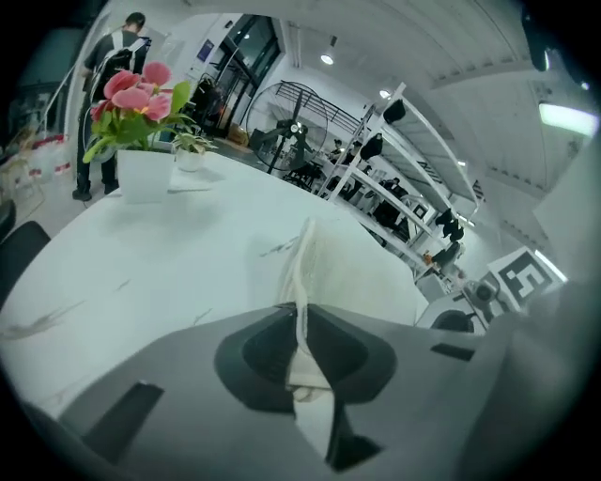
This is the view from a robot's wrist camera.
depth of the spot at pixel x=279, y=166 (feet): 4
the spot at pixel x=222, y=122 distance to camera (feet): 12
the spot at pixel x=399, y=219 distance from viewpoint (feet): 8
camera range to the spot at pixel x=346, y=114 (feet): 17
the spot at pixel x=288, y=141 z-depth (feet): 4
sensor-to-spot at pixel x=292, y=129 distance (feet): 3
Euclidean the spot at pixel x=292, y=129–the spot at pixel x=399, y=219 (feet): 9
